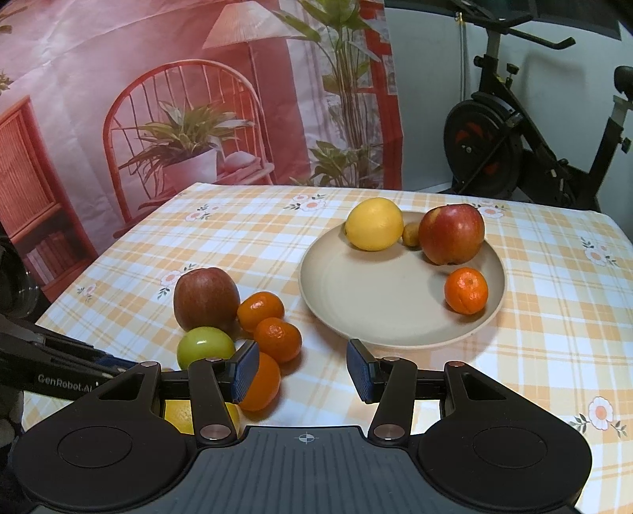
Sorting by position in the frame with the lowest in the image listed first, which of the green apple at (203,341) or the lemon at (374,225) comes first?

the green apple

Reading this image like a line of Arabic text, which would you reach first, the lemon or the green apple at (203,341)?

the lemon

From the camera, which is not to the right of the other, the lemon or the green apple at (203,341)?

the green apple

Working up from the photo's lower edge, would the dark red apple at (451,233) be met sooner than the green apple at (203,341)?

no

